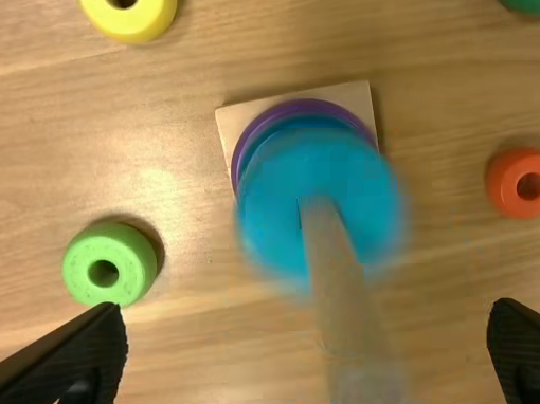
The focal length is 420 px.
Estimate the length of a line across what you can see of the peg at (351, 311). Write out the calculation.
Actual size ≈ 1.3 cm
Opposite edges: (316, 319), (375, 307)
Apparent size = √((375 − 316)² + (319 − 307)²) = 60 px
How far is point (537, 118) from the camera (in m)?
0.25
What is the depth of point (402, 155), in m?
0.25
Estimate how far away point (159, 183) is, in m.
0.25
